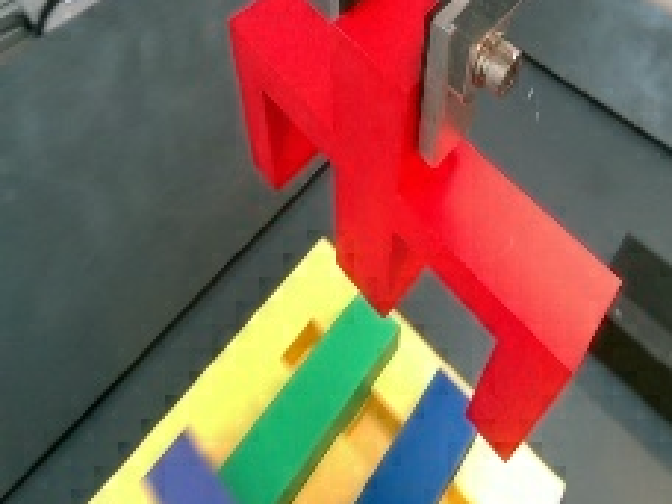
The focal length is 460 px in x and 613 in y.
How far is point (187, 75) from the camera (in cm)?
42.5
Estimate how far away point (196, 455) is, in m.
0.273
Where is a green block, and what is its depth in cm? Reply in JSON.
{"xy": [278, 455], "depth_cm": 28.7}
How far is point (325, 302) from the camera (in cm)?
37.1
